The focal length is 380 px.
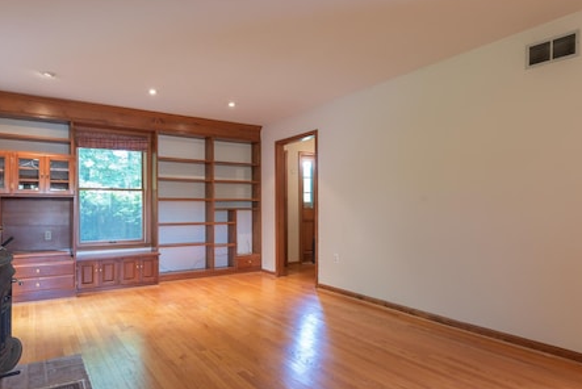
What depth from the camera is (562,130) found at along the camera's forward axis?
3.00 m

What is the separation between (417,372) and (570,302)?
1311 mm

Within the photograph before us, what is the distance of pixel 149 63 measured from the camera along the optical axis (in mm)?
3672

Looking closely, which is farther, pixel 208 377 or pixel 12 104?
pixel 12 104

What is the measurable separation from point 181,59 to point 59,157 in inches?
92.9

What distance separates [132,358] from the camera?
2769mm

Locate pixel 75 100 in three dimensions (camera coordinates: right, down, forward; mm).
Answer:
(-2827, -1223, 4871)

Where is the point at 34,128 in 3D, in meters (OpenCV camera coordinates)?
(-3.38, -0.87, 4.87)

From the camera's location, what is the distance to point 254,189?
6.71m

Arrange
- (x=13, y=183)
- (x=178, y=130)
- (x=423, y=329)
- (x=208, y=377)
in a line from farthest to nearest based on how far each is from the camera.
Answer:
1. (x=178, y=130)
2. (x=13, y=183)
3. (x=423, y=329)
4. (x=208, y=377)

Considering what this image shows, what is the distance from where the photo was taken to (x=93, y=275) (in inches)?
190

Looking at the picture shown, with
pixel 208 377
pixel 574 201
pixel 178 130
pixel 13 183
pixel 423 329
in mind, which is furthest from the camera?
pixel 178 130

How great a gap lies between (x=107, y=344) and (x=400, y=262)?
2.96 meters

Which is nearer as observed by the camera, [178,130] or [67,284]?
[67,284]

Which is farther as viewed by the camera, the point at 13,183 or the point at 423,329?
the point at 13,183

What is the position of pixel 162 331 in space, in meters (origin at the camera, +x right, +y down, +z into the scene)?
(-1.18, 1.25, 3.36)

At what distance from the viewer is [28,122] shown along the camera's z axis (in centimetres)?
483

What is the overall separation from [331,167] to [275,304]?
1943mm

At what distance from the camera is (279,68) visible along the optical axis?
3.90 m

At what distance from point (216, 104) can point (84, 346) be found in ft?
11.1

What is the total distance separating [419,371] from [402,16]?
100 inches

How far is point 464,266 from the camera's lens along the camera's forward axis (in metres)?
3.58

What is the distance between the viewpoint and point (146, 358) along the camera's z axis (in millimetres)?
2768
